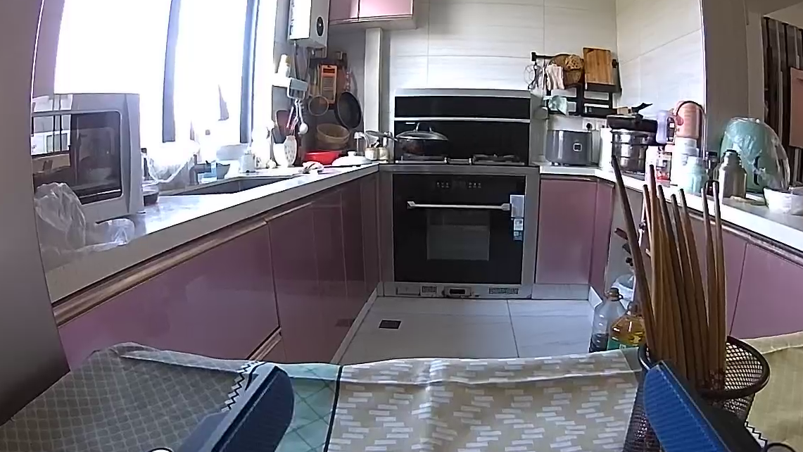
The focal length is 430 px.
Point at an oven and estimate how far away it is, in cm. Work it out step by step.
Location: (462, 227)
Endpoints: (383, 228), (536, 232)
Apparent size = sqrt((536 - 383)^2 + (232 - 228)^2) = 153 px
Physical size: about 87.8 cm
Depth = focal length * physical size / apparent size = 430 * 87.8 / 153 = 246.8 cm
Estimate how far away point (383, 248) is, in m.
2.486
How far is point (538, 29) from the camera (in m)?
2.716
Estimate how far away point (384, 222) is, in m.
2.447
